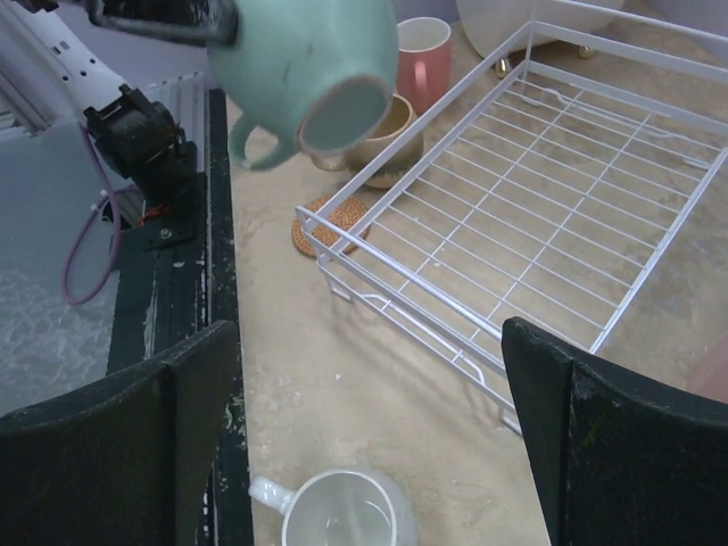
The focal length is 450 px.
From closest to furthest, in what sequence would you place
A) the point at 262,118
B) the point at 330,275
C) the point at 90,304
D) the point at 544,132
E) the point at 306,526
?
the point at 262,118 < the point at 306,526 < the point at 330,275 < the point at 90,304 < the point at 544,132

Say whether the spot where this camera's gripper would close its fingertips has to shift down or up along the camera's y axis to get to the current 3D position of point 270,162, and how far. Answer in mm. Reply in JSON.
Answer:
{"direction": "up", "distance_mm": 75}

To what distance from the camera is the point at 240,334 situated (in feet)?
1.607

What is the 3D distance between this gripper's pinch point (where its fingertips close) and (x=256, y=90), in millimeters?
115

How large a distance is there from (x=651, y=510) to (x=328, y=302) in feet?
1.420

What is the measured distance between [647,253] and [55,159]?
86.2 centimetres

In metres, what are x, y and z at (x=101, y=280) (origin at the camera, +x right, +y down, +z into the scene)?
(-0.337, 0.002, 0.553)

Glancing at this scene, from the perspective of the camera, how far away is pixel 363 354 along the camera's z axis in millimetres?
453

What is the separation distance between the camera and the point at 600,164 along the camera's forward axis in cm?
53.9

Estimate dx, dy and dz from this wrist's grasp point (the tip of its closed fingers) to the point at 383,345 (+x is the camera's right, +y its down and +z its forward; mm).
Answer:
(14, 51, 305)

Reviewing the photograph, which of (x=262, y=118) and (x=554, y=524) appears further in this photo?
(x=262, y=118)

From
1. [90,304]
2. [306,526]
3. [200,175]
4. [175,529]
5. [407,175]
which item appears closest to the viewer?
[175,529]

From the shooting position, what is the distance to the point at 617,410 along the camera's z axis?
8.0cm

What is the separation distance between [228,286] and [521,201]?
36.2 cm

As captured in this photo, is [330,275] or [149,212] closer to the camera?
[330,275]

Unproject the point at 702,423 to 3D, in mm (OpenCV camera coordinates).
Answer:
(45, 20, 60)

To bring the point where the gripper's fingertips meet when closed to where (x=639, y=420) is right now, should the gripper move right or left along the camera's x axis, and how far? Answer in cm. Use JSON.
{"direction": "right", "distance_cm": 4.5}

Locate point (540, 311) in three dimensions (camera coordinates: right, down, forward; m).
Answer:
(0.170, 0.032, 0.447)

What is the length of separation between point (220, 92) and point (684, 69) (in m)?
0.671

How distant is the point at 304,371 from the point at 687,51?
27.21 inches

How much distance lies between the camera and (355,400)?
42.8 centimetres

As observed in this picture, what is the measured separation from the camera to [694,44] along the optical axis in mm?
636

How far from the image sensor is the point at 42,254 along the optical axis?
60.0 cm

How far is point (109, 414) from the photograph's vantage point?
0.254ft

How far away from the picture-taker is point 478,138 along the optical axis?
59.9 centimetres

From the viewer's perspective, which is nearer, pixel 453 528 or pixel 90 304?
pixel 453 528

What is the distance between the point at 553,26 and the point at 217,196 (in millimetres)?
479
